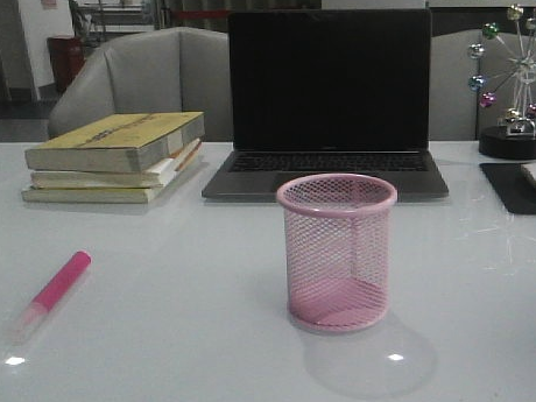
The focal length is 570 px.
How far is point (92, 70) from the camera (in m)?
1.181
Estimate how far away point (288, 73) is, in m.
0.861
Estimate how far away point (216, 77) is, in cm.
122.8
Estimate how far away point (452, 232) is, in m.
0.617
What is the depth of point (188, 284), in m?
0.509
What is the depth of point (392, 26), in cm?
84.5
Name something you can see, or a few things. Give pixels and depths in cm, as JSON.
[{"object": "grey laptop", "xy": [311, 92], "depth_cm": 86.6}]
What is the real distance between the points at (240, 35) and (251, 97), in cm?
9.0
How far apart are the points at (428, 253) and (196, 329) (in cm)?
24.1
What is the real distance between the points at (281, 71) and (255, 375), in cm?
59.4
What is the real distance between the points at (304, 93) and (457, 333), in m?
0.550
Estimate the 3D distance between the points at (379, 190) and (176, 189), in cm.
40.0
